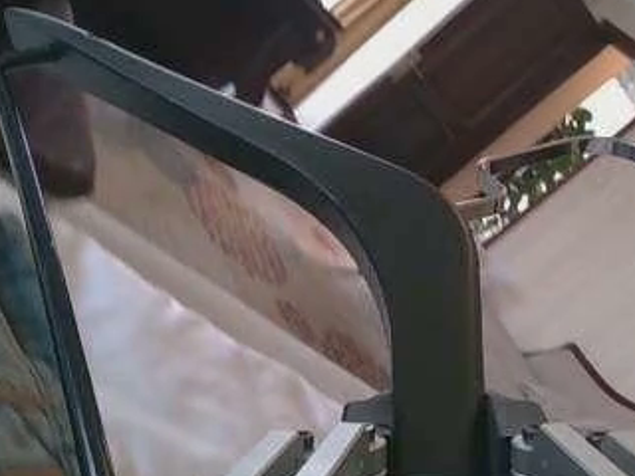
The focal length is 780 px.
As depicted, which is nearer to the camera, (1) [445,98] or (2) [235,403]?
(2) [235,403]

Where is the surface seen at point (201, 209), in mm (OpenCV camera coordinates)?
(-421, -108, 2942)

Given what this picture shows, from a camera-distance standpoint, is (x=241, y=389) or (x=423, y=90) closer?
(x=241, y=389)

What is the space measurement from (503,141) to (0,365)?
5.01 metres

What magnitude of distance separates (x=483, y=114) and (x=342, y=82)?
0.94 m

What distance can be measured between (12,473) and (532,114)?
5067 millimetres

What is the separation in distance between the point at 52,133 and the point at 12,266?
357 mm

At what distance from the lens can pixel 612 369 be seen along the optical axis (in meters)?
3.63

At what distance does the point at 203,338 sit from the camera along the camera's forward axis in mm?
711

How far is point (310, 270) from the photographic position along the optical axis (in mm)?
3463

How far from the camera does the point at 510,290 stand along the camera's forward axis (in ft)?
14.04

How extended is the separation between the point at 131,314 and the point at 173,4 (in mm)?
2721

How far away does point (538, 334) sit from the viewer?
157.95 inches

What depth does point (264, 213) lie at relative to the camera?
351.0 centimetres

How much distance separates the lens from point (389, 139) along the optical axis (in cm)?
501.3

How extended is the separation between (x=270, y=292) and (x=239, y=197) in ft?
2.04

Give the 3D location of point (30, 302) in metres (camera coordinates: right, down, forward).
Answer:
(-0.144, 0.033, 0.410)

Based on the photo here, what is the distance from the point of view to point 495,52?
4812 mm

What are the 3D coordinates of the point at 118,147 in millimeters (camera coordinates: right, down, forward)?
(-665, -306, 2711)

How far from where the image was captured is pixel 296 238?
3.63 metres
